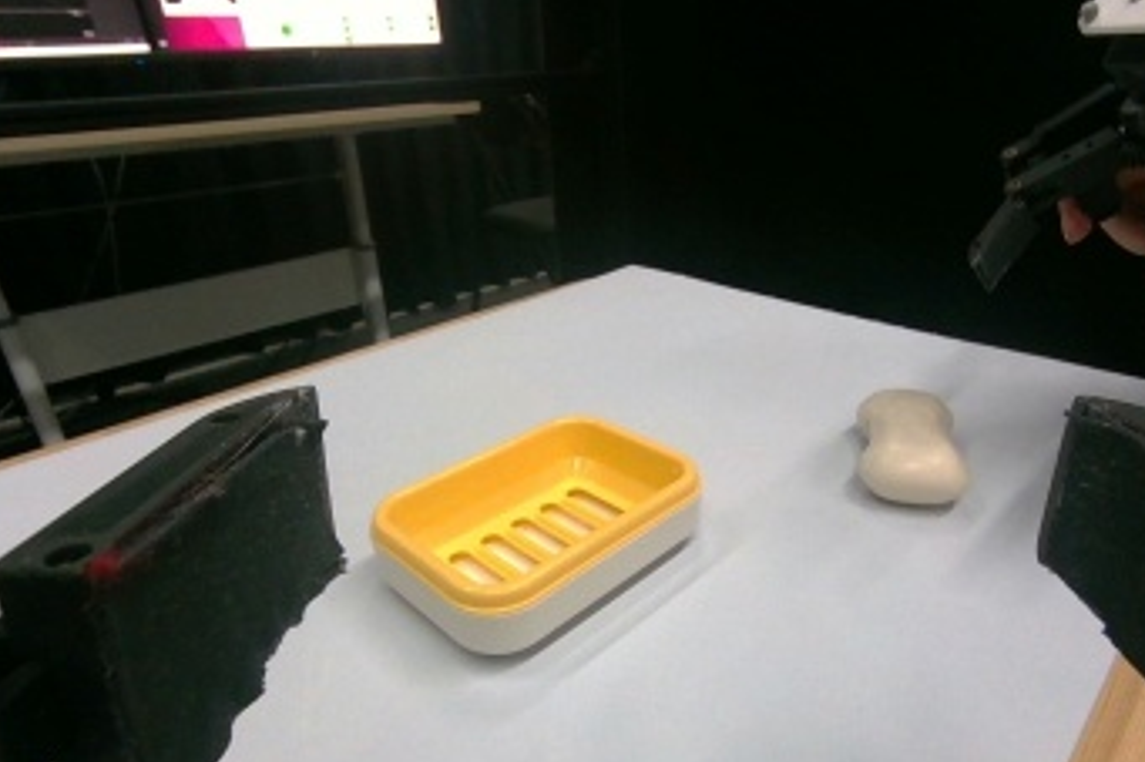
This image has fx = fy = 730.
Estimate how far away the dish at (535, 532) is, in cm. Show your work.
True size ≈ 13.5 cm
Opposite edges: (403, 598), (688, 464)
Size in the image = sqrt((688 - 403)^2 + (598 - 464)^2) = 315 px
Distance = focal length * true size / size in the image = 730 * 13.5 / 315 = 31.3 cm
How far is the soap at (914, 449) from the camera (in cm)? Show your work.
True size ≈ 4.6 cm
Opposite edges: (861, 449), (958, 449)
Size in the image = 958 - 861 = 97 px
Distance = focal length * true size / size in the image = 730 * 4.6 / 97 = 34.6 cm
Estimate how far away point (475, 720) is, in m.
0.252
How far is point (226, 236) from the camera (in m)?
1.777
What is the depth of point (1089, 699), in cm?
25.2
